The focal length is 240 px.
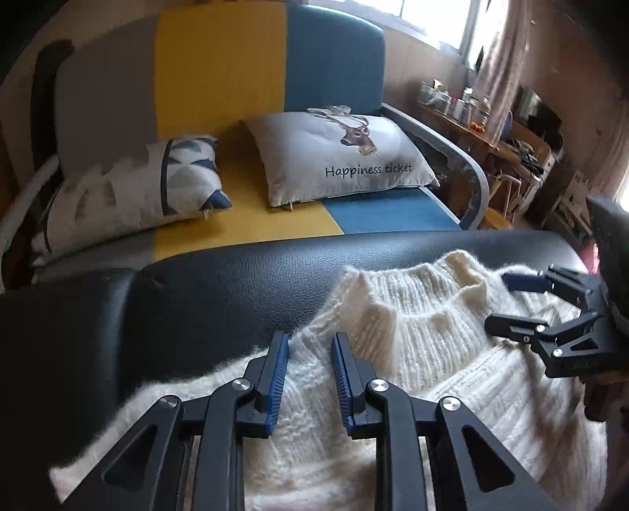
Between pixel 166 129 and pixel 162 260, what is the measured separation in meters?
0.581

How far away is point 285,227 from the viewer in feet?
1.582

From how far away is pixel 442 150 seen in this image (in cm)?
56.1

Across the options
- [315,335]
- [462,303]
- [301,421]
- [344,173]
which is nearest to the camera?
[301,421]

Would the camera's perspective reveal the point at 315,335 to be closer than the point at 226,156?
Yes

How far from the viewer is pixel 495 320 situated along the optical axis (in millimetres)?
143

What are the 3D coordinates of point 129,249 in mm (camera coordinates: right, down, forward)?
(-360, -50, 385)

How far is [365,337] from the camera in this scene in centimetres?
12.6

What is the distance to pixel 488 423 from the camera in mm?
95

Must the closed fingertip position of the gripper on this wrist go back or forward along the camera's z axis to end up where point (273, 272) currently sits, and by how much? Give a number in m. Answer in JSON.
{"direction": "forward", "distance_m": 0.048}

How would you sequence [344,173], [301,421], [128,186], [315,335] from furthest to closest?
[344,173]
[128,186]
[315,335]
[301,421]

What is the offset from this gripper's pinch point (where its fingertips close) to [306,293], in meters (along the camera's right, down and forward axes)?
(-0.002, -0.021, 0.040)

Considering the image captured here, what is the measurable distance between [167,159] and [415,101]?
119.2 centimetres

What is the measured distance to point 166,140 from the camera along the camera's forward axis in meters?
0.465

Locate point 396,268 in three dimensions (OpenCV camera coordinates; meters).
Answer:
(0.073, -0.005, 0.196)

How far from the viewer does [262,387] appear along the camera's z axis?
7.7cm

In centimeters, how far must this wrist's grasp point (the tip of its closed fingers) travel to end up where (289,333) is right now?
2.3

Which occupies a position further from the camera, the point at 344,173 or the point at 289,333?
the point at 344,173

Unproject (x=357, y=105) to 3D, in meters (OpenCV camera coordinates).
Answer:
(0.162, -0.571, 0.666)

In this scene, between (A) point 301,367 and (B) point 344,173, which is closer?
(A) point 301,367

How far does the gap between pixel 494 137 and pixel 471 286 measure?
140.8cm

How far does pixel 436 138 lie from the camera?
564 millimetres

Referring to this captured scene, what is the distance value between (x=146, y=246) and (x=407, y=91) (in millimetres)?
1300

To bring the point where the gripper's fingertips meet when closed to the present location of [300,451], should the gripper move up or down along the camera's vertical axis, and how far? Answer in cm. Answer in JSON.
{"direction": "down", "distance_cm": 4.6}

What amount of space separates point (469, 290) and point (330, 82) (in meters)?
0.743

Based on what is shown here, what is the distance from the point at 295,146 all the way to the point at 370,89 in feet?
1.436

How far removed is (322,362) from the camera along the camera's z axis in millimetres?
119
